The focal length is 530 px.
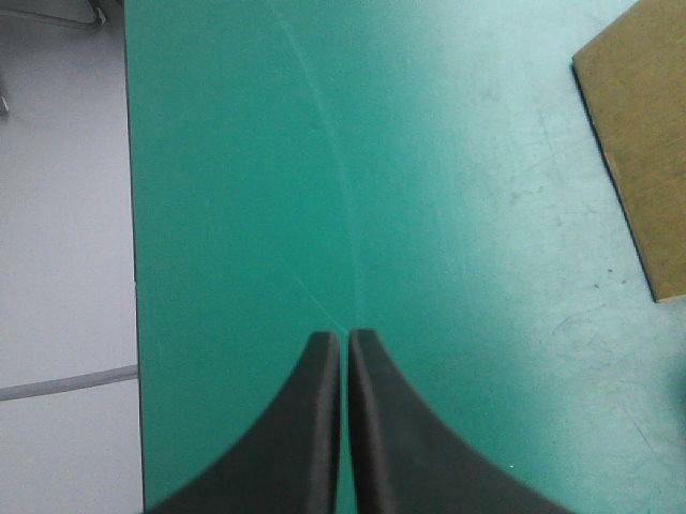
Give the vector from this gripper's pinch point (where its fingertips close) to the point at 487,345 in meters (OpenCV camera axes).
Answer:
(0.101, 0.048, 0.246)

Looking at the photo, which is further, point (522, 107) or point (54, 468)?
point (54, 468)

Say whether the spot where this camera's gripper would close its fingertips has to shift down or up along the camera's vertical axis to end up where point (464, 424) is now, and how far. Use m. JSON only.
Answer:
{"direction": "down", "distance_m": 0.100}

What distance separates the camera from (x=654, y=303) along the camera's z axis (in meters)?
0.34

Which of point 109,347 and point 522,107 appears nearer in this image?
point 522,107

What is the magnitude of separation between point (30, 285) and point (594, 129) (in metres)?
1.59

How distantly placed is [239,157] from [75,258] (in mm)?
1252

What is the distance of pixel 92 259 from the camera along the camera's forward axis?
1.50 meters

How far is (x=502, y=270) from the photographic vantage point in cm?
37.3

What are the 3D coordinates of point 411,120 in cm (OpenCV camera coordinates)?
(5.7, -8.7, 41.6)

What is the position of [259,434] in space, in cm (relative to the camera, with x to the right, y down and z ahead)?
(-1.1, 2.9, 7.7)

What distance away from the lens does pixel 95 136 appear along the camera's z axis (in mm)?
1592

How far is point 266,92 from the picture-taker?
0.46m

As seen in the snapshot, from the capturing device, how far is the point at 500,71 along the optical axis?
15.85 inches

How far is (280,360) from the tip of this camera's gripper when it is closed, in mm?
300

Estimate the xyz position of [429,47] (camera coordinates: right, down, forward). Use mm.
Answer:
(72, -146, 425)

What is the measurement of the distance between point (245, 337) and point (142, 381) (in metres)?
0.10

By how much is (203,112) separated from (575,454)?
1.294ft

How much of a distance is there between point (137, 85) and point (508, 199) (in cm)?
35.9

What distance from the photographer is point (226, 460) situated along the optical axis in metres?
0.07

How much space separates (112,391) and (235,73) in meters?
1.15

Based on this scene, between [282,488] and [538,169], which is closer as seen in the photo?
[282,488]

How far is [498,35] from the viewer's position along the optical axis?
40.9 centimetres

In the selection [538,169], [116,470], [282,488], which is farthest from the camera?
[116,470]

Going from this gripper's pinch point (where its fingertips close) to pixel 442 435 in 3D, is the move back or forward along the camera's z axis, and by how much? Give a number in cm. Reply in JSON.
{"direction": "back", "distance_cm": 4.4}

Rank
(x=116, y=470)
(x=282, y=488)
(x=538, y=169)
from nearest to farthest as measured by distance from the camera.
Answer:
(x=282, y=488)
(x=538, y=169)
(x=116, y=470)

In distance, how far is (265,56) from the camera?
47.2 centimetres
